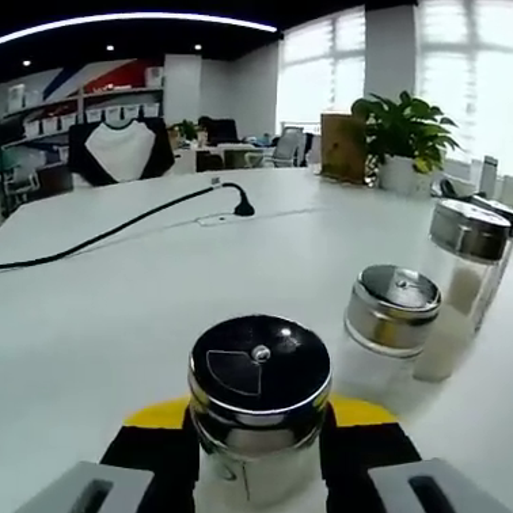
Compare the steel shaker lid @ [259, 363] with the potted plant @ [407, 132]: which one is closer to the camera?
The steel shaker lid
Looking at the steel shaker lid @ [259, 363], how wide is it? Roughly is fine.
About 4cm
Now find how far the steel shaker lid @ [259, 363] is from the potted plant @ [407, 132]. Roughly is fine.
About 95cm
